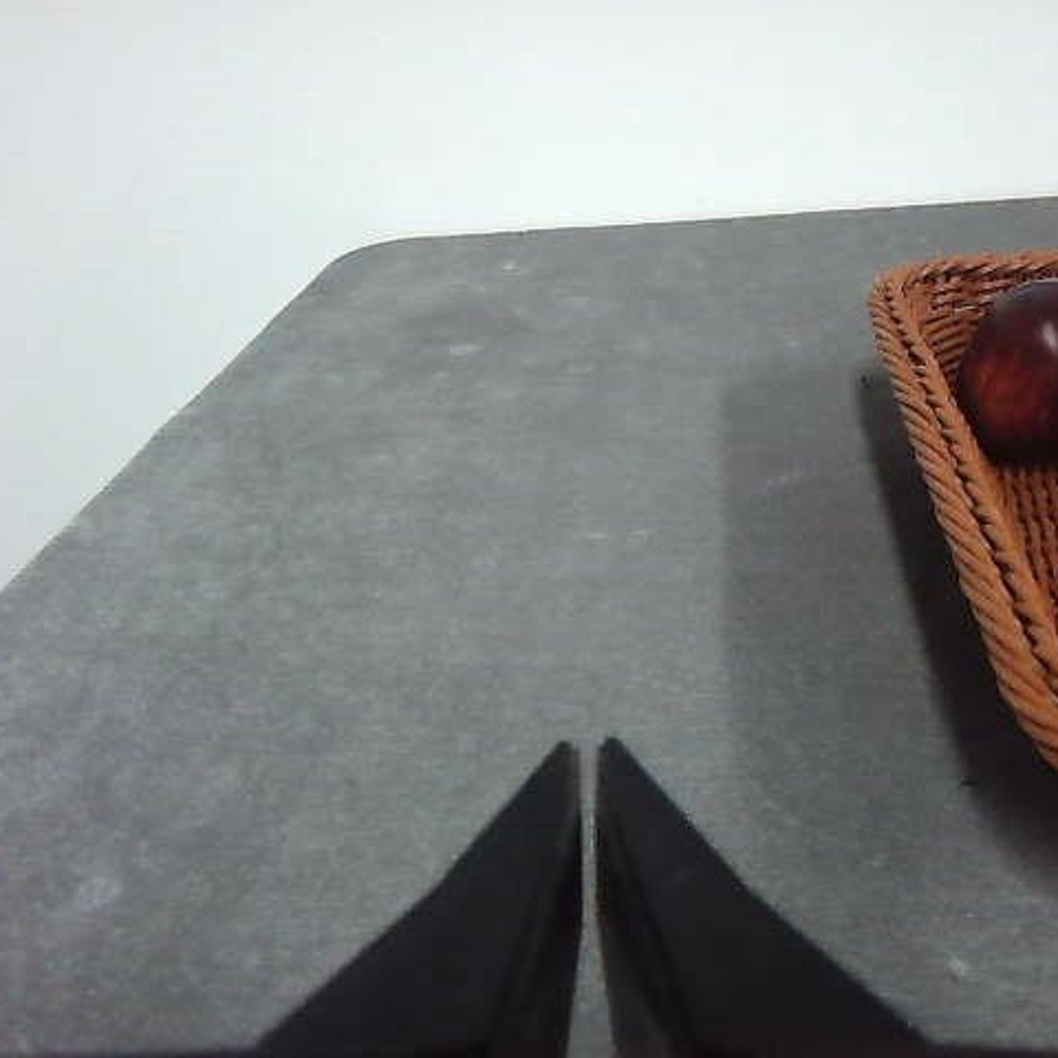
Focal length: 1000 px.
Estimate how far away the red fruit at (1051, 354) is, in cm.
35.2
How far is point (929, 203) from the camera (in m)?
0.693
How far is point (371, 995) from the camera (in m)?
0.073
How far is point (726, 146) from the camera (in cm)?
68.4
